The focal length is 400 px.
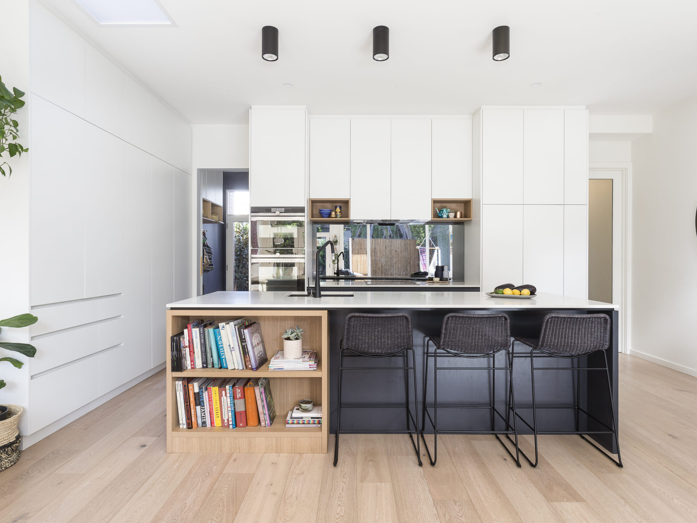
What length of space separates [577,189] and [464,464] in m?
3.24

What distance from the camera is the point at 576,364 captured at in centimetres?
253

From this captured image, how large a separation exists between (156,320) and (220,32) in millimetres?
2656

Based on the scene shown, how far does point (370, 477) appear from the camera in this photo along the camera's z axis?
6.78ft

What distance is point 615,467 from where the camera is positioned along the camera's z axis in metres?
2.12

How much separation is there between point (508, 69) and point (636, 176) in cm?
251

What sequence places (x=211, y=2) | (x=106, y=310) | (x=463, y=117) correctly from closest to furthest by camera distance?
(x=211, y=2) < (x=106, y=310) < (x=463, y=117)

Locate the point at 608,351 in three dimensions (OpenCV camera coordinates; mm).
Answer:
(1587, 548, 2349)

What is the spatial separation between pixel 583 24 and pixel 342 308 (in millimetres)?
2534

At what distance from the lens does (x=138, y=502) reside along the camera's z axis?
1.88m

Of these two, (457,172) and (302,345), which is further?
(457,172)

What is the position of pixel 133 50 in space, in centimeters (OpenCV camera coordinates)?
(-165, -163, 312)

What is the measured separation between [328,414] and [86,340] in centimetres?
188

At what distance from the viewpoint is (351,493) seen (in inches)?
75.8

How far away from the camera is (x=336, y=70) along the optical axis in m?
3.40

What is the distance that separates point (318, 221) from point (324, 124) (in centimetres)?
109

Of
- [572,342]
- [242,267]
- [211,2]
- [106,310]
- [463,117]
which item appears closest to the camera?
[572,342]

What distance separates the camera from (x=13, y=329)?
239cm

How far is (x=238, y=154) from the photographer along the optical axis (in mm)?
4855

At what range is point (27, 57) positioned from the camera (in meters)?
2.42

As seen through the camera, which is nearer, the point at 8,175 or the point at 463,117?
the point at 8,175

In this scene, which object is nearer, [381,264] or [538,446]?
[538,446]

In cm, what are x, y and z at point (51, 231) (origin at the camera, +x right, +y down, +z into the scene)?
(-188, -19, 258)
